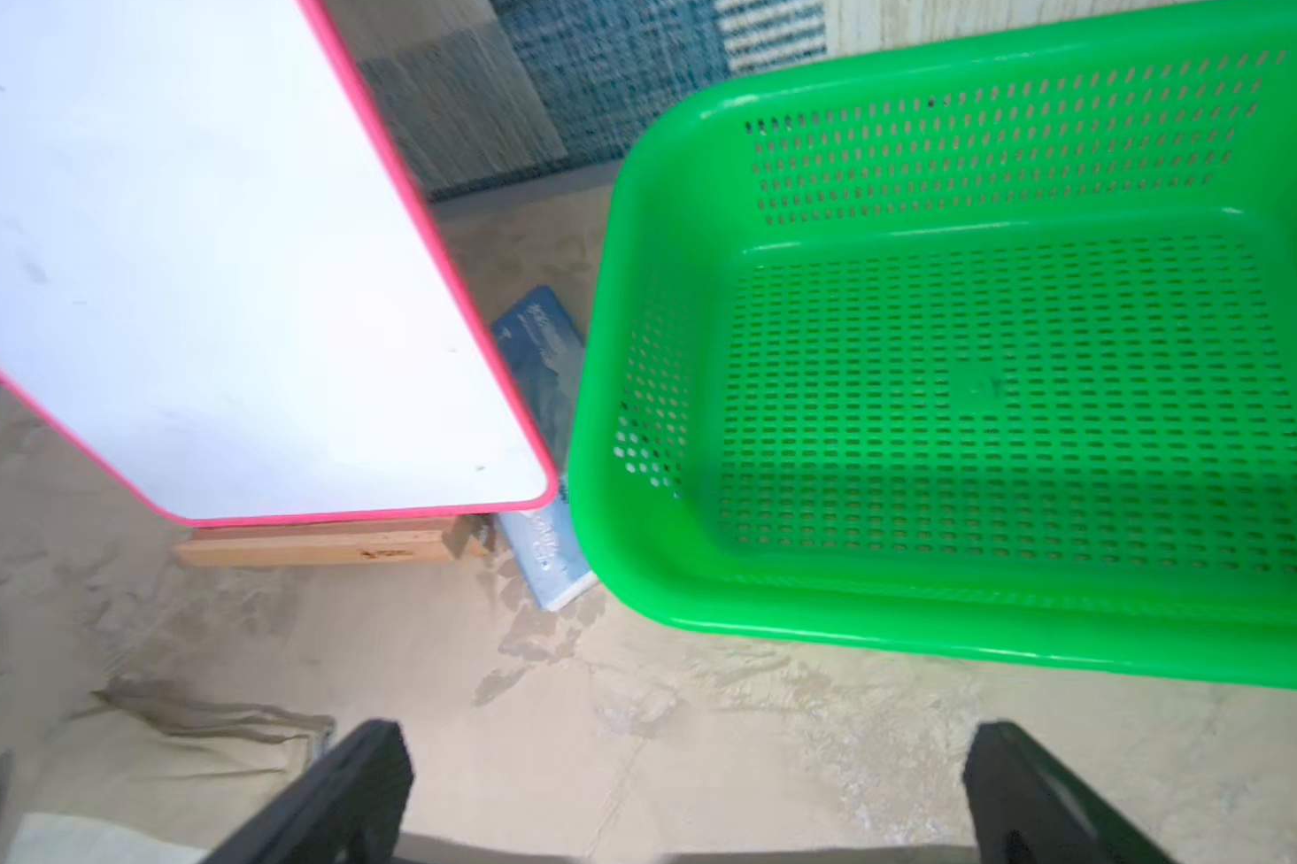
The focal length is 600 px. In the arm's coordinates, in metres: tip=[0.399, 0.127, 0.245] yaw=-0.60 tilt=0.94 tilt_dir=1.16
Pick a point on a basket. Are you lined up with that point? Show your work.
Basket: at (994, 410)
Where the gripper would land if it went straight down: (806, 741)
Offset right in the image ≈ 0.114 m
Offset up in the image ≈ 0.152 m
Image right, in the arm's axes = (cos(yaw), sin(yaw)) = (cos(-0.60), sin(-0.60)) = (0.825, -0.565)
Image up, in the arm's axes = (-sin(yaw), cos(yaw)) = (0.565, 0.825)
Move = offset right × image right + offset up × image up = 0.114 × (0.825, -0.565) + 0.152 × (0.565, 0.825) = (0.180, 0.061) m
Goal = tip + move = (0.399, 0.127) + (0.180, 0.061) = (0.579, 0.188) m
Length of the move = √(0.180² + 0.061²) = 0.190 m
Lined up (within 0.02 m)? 0.190 ≥ 0.02, so no
